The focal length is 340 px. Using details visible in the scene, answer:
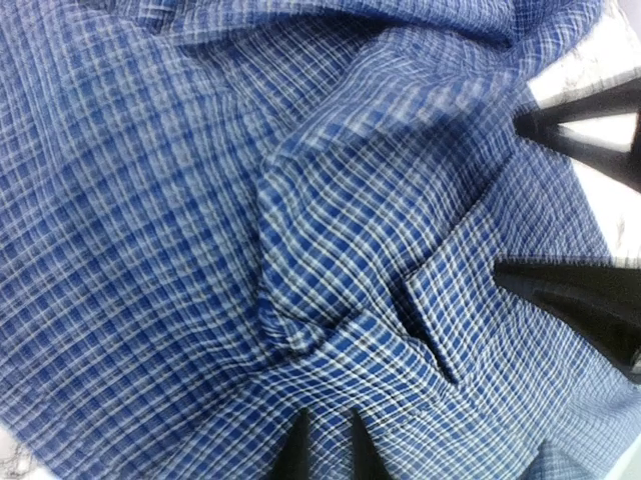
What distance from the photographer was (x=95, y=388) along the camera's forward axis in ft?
0.282

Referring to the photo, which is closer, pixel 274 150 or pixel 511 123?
pixel 274 150

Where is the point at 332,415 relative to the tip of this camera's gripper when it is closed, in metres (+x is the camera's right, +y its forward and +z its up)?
(0.001, 0.015, -0.006)

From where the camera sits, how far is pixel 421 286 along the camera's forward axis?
109 millimetres

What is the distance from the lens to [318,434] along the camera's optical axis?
10.9 cm

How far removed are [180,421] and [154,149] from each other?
0.089 m

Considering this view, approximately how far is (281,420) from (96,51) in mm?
126

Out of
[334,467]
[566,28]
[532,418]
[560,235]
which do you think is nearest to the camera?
[566,28]

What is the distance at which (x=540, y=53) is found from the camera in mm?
80

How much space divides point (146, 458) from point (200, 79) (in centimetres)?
12.8

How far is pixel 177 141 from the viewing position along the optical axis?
8.5cm

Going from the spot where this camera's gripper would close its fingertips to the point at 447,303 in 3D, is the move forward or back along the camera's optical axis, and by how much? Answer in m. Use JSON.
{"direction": "forward", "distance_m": 0.024}

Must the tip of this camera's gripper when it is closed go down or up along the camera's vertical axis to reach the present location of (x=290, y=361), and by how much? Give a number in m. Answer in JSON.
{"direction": "up", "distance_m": 0.019}

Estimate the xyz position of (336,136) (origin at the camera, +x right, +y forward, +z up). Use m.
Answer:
(0.002, 0.085, 0.029)

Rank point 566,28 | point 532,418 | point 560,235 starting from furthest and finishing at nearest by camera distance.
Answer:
1. point 560,235
2. point 532,418
3. point 566,28

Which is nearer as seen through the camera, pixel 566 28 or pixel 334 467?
pixel 566 28

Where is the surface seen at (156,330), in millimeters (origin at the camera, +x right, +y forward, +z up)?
(-54, 97, -27)

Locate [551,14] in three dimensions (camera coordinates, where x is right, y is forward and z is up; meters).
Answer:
(0.084, 0.086, 0.087)

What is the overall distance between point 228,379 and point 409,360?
0.061 meters

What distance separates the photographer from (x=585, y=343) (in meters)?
0.157

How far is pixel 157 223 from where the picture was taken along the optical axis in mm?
88

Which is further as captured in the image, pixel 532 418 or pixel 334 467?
pixel 532 418

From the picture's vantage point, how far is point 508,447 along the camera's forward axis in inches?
5.06

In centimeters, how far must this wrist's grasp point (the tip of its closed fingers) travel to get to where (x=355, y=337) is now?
2.8

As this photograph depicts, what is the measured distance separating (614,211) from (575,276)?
7.79 inches

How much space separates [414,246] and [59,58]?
12.8cm

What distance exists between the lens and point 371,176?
4.44 inches
